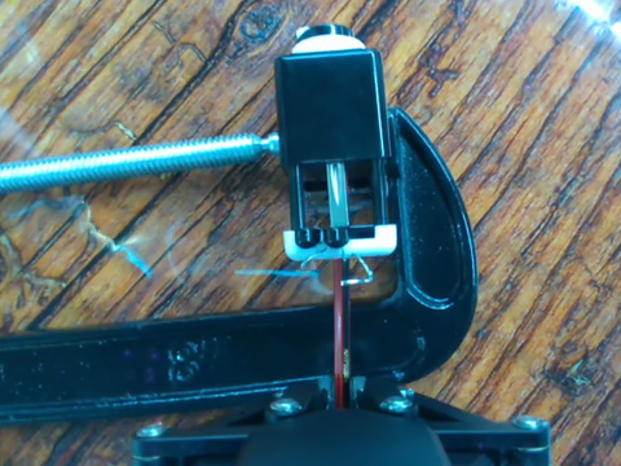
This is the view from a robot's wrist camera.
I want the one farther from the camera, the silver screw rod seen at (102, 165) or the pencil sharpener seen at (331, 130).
That's the silver screw rod.
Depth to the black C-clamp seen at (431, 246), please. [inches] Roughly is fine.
Depth: 11in.
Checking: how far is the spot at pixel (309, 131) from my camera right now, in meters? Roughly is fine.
Looks like 0.23m.
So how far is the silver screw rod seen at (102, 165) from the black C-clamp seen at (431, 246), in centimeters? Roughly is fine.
Roughly 17cm in a straight line.
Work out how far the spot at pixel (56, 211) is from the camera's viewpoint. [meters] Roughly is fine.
About 0.32m from the camera.
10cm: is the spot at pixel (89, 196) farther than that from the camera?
Yes
